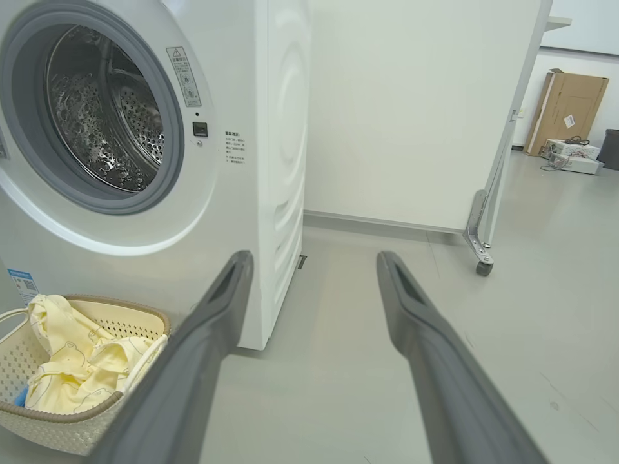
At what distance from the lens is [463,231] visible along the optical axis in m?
1.18

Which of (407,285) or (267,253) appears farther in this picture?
(267,253)

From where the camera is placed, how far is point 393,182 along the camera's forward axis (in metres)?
1.13

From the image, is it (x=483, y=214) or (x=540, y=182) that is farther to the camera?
(x=540, y=182)

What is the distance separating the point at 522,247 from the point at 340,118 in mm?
875

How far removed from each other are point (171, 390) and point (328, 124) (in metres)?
1.08

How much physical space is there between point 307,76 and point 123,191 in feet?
1.67

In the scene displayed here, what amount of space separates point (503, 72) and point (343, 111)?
0.47m

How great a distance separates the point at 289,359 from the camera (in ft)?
2.25

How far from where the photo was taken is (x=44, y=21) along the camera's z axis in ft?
1.52

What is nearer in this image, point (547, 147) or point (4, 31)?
point (4, 31)

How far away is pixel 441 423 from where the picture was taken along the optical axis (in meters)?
0.07

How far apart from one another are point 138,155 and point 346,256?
2.305 feet

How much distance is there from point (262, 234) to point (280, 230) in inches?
4.78

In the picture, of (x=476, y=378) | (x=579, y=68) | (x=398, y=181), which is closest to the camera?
(x=476, y=378)

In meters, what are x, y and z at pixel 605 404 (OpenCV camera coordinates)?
(0.619, 0.359, 0.624)

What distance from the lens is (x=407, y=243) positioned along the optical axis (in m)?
1.24

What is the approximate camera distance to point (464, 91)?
979 millimetres

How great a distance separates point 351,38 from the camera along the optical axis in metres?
0.96

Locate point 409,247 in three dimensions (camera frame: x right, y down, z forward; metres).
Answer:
(0.372, 0.058, 1.197)

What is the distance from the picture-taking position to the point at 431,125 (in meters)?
1.03

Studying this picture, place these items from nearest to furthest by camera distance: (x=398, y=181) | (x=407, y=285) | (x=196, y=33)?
(x=407, y=285) → (x=196, y=33) → (x=398, y=181)

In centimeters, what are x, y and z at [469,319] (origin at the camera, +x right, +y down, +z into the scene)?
(43.0, 23.6, 84.8)
